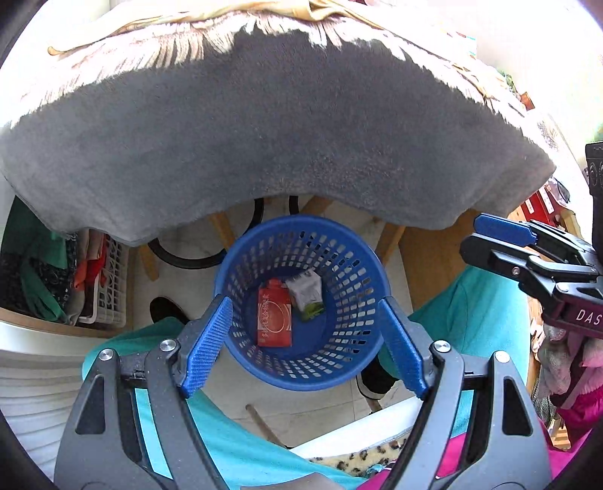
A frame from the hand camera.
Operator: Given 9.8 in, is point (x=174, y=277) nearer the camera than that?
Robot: nope
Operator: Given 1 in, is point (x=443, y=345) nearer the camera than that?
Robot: nope
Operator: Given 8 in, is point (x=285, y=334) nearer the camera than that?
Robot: nope
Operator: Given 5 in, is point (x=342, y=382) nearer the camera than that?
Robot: nope
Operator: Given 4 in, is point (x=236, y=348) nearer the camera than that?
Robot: nope
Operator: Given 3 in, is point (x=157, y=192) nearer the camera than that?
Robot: nope
